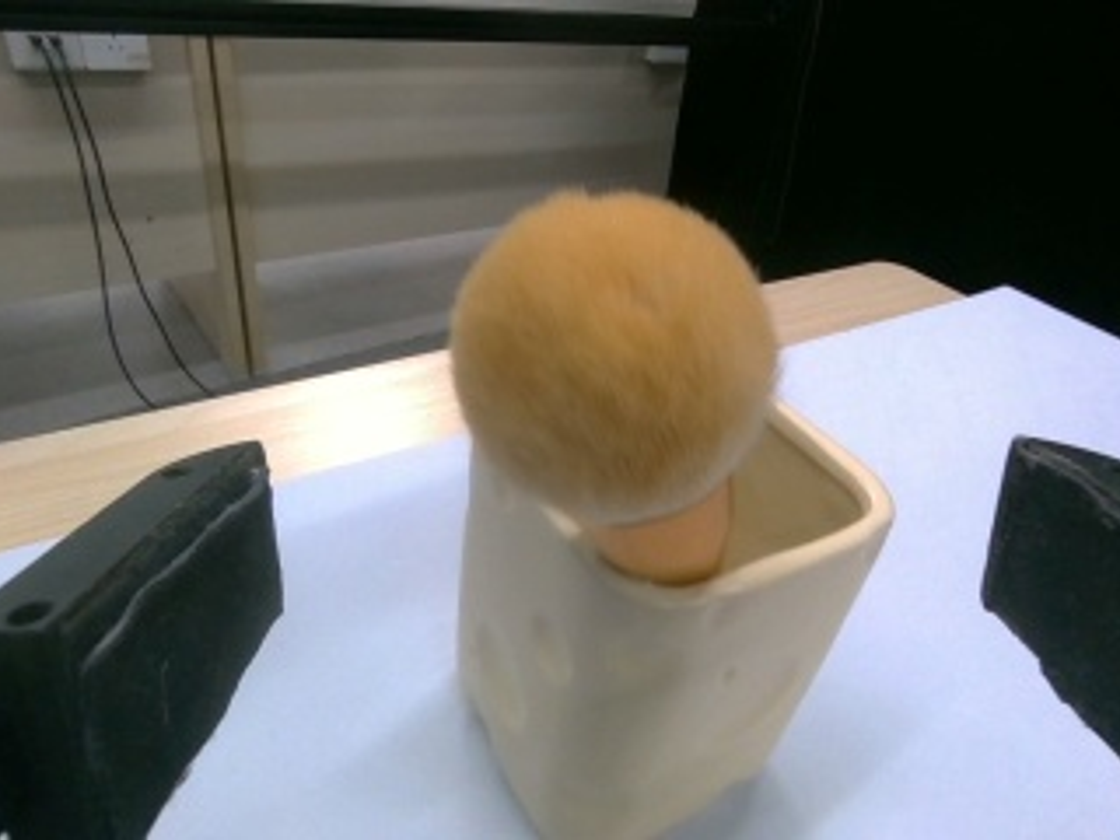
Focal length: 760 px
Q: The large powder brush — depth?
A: Its depth is about 91 mm.
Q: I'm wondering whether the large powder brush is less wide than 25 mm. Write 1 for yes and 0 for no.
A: 0
